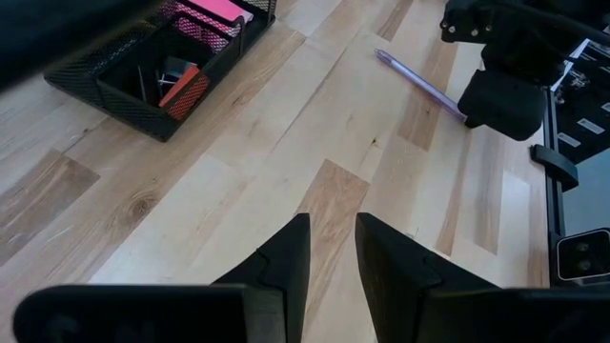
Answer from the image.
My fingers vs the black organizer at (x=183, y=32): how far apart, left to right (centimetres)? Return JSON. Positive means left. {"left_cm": 12.3}
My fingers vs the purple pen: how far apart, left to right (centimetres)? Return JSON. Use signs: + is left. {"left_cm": -9.0}
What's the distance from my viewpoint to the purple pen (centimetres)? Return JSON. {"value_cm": 38.3}
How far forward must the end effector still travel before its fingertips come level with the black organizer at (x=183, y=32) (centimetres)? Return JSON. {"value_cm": 20.9}
